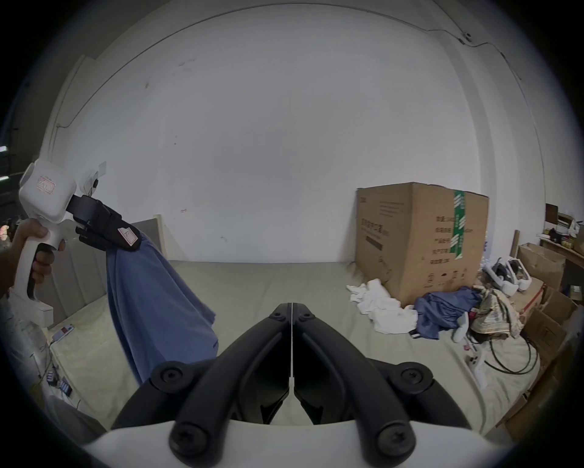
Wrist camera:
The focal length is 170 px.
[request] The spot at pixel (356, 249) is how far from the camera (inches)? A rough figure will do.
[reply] 44 inches
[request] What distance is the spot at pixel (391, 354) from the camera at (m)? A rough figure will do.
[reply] 0.37 metres
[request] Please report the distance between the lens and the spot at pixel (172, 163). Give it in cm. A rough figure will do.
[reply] 108 centimetres
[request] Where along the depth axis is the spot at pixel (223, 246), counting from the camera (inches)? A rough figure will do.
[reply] 47 inches
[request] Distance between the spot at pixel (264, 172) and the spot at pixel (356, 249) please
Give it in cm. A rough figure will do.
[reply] 81 centimetres
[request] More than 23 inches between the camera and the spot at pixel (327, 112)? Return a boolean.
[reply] true
